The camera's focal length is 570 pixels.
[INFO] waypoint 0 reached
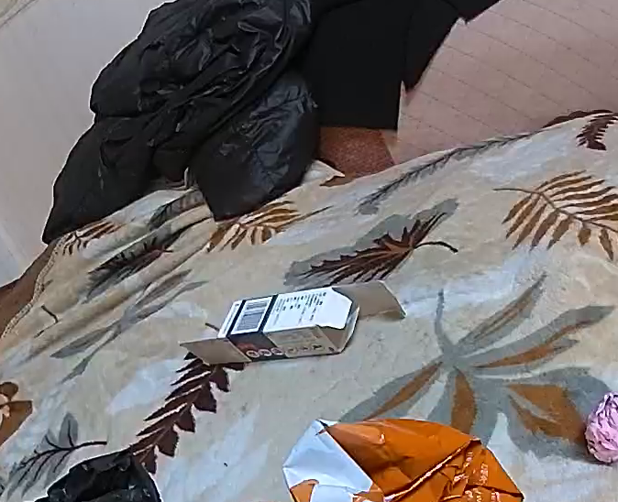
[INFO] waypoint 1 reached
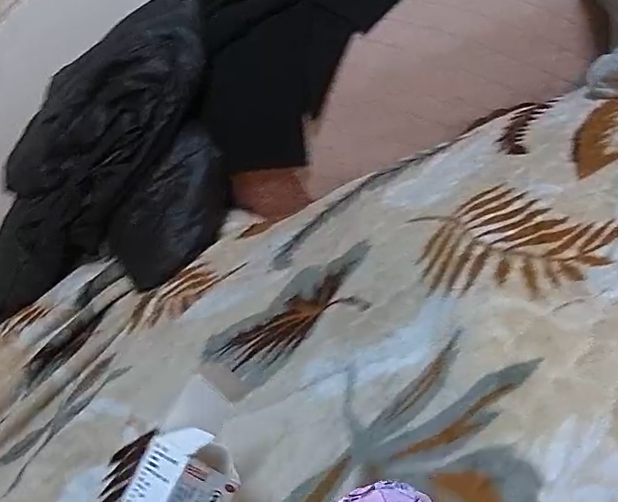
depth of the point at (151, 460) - 21.1 cm
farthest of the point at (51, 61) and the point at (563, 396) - the point at (51, 61)
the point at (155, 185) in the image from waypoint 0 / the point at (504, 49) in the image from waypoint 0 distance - 48.5 cm
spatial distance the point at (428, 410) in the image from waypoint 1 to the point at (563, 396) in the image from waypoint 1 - 6.8 cm
